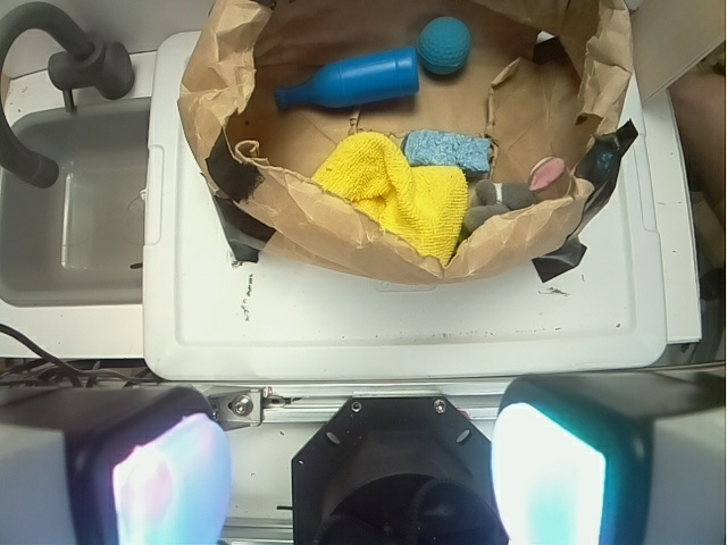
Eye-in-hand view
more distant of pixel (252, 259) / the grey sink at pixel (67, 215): grey sink at pixel (67, 215)
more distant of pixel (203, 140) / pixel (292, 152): pixel (292, 152)
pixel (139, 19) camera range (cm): 29.6
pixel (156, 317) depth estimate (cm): 29.1
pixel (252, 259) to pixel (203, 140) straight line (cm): 12.1
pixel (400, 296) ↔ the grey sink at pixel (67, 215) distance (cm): 36.8
